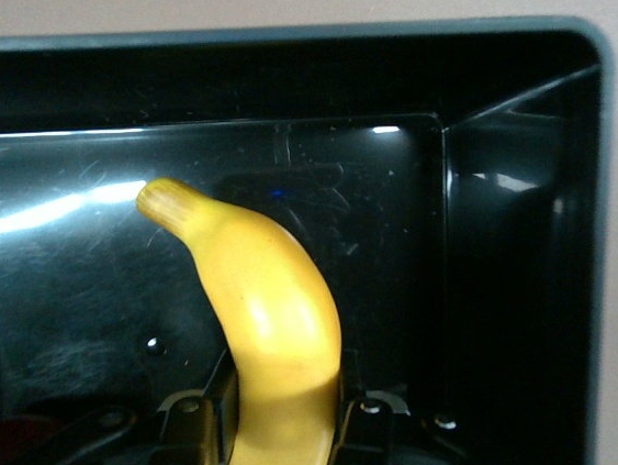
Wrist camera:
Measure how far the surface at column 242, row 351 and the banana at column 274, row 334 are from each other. 1.3 centimetres
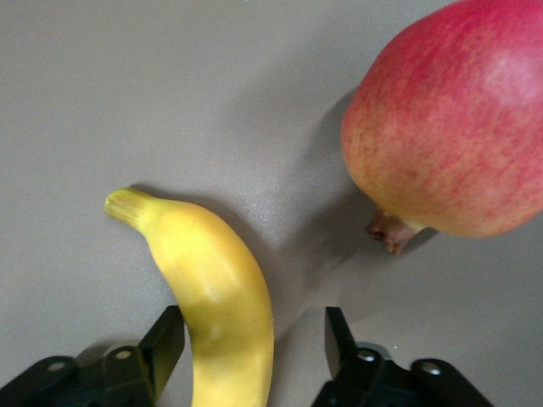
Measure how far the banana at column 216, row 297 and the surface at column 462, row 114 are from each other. 10.5 centimetres
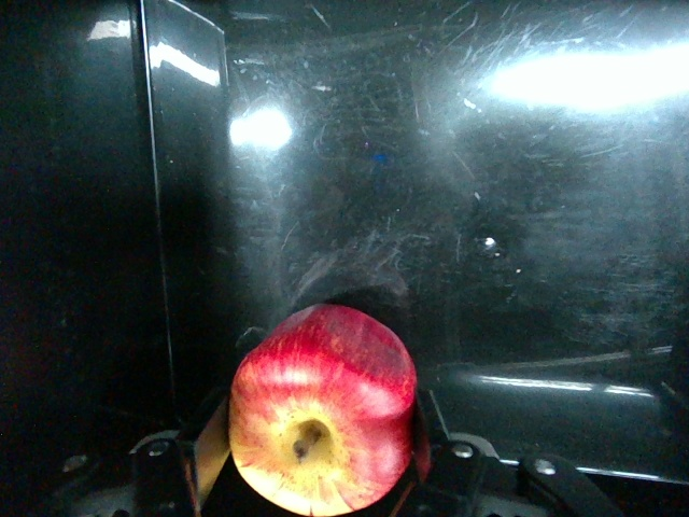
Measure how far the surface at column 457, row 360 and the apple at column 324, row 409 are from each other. 8.5 centimetres
